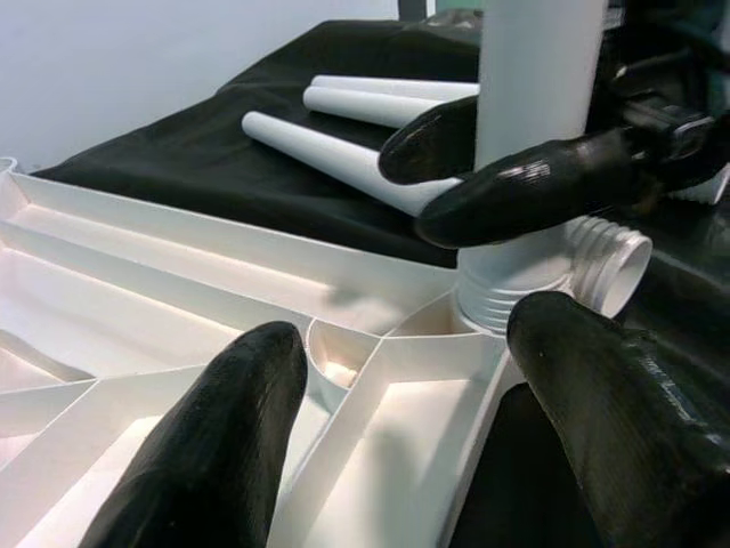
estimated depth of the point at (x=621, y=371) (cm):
7
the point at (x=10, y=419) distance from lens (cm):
22
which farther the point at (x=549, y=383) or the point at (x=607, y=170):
point at (x=607, y=170)
